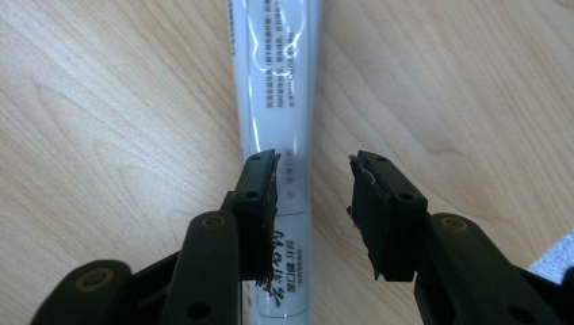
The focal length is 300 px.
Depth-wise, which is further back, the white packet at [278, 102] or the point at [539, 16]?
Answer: The point at [539, 16]
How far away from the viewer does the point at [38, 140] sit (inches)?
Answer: 4.9 in
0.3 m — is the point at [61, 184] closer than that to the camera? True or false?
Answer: True
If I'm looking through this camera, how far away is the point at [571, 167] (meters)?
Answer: 0.170 m
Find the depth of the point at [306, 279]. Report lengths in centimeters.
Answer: 12.6 cm
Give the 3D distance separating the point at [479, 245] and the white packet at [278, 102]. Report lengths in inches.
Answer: 3.2 in
